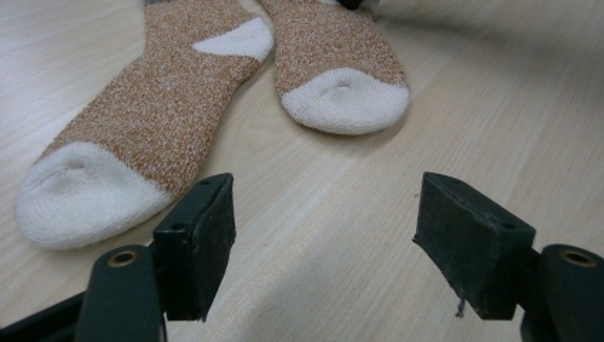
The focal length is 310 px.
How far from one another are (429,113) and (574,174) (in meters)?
0.096

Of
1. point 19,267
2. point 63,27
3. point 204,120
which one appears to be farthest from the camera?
point 63,27

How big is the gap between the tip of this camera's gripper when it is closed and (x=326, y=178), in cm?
7.1

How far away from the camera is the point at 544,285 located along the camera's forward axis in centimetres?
6.0

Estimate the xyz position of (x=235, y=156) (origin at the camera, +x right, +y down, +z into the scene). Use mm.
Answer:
(-41, -9, 192)

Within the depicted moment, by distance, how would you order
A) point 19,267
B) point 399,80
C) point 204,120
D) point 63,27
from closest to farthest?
point 19,267, point 204,120, point 399,80, point 63,27

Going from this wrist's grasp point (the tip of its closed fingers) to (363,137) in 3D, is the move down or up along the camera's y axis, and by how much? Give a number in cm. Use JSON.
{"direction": "up", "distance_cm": 3.0}

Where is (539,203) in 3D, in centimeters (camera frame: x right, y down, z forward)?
(13.9, 1.9, 18.0)

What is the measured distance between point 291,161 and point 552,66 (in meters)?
0.258

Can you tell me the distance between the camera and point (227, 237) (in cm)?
9.2

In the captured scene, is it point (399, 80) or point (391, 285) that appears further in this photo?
point (399, 80)

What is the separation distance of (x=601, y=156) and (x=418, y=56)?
0.149 meters

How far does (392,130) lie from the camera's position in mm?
212

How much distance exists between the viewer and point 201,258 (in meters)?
0.071

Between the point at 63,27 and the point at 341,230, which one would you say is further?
the point at 63,27

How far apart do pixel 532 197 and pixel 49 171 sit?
0.881ft

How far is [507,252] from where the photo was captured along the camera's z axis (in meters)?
0.067

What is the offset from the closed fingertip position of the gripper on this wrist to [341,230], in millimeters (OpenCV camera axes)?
(11, 24, 50)

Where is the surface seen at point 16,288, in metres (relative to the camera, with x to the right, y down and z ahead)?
(-0.130, 0.053, 0.140)

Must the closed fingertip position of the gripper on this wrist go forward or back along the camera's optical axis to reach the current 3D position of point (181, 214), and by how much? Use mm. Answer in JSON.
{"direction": "back", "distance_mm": 39}

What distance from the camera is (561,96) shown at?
24.7 cm

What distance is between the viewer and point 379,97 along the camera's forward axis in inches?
9.03

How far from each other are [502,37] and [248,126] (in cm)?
26.4

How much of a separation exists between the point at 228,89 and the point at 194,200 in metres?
0.162

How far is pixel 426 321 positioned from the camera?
0.137 meters

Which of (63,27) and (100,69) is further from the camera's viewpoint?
(63,27)

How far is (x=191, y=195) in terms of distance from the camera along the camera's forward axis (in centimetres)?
8.5
